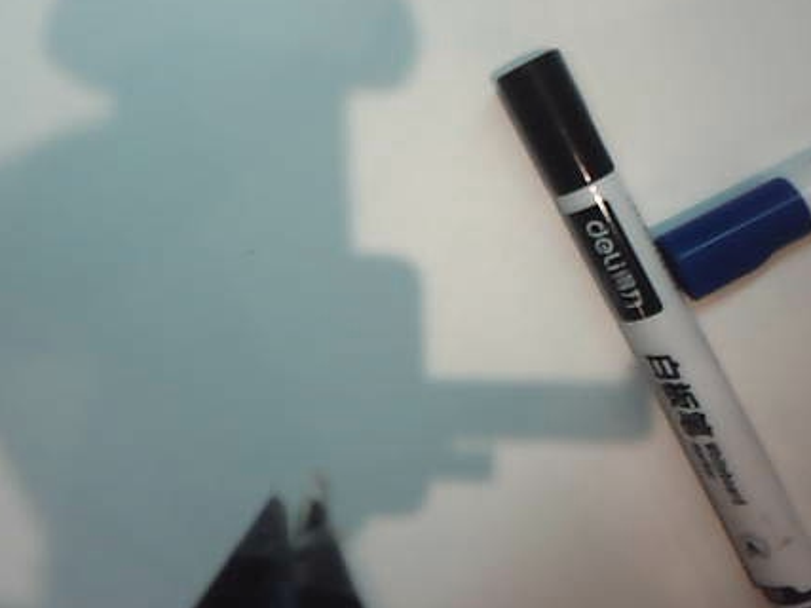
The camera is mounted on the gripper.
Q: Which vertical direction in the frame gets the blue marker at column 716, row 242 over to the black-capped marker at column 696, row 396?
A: down
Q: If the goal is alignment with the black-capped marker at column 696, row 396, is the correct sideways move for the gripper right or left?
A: right
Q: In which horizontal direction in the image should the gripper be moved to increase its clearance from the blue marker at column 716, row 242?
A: left
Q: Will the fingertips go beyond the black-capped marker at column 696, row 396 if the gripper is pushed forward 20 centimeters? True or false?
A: True
